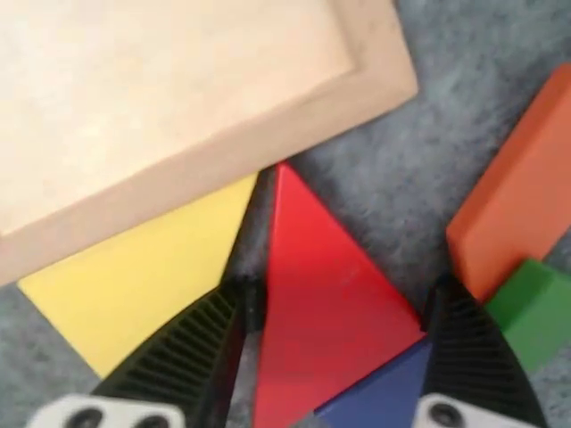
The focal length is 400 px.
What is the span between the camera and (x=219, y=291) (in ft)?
0.349

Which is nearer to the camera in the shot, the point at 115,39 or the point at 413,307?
the point at 115,39

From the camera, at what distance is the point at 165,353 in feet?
0.287

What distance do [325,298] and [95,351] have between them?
6.4cm

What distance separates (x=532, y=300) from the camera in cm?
10.0

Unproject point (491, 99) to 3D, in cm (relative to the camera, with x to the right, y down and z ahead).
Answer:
(4.9, -2.8, 10.0)

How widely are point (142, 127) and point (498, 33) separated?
0.085m

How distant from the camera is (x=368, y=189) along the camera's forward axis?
10.6cm

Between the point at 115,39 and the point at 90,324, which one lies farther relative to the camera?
the point at 90,324

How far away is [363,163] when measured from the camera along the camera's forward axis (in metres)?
0.103

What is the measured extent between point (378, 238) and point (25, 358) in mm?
110

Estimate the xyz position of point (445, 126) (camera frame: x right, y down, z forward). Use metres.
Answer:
(0.038, -0.022, 0.101)

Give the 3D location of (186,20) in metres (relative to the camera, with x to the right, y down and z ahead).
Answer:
(-0.023, -0.041, 0.086)

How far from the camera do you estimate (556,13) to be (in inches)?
3.67

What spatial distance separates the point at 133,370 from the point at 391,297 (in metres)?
0.068

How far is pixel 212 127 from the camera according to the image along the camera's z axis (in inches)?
3.65

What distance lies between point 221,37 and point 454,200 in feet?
0.237

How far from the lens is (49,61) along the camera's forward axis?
0.285 feet

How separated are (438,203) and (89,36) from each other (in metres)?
0.093

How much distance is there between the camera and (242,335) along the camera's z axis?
109 mm
